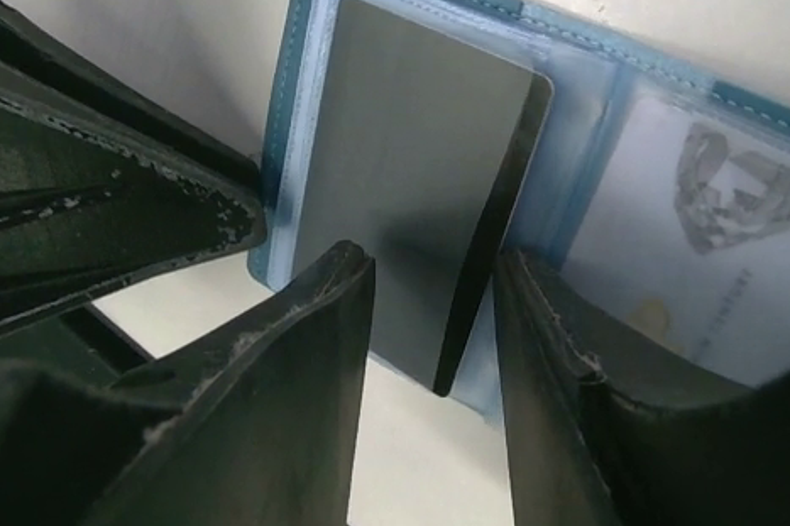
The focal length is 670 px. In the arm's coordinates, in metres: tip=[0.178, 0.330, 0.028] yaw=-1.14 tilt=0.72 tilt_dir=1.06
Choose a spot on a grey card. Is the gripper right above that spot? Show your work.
Grey card: at (406, 147)
Where the gripper would land: (447, 246)
Offset right in the picture: about -0.011 m
Offset up in the picture: about 0.022 m
Picture right, in the arm's axes = (cos(yaw), sin(yaw)) = (cos(-1.14), sin(-1.14)) = (0.418, -0.909)
Picture up, in the arm's axes = (-sin(yaw), cos(yaw)) = (0.909, 0.418)
Move = offset right * picture right + offset up * picture up = -0.011 * (0.418, -0.909) + 0.022 * (0.909, 0.418) = (0.015, 0.019) m
Target = tip + move = (0.178, 0.330) + (0.015, 0.019) = (0.193, 0.349) m
Length of the move = sqrt(0.015^2 + 0.019^2) = 0.024 m
Lined up (within 0.02 m)? 0.024 >= 0.02, so no
